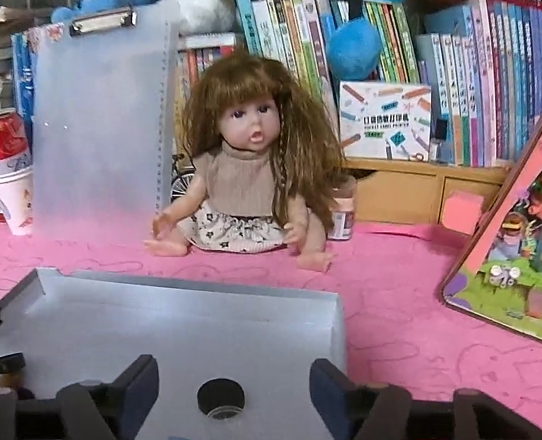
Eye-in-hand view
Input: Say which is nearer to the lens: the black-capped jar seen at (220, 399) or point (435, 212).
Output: The black-capped jar seen at (220, 399)
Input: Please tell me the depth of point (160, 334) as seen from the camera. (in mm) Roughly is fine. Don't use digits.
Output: Three hundred thirty-four millimetres
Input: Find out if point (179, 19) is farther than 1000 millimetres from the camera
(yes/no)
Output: No
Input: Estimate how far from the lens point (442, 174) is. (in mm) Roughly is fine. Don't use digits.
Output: Five hundred seven millimetres
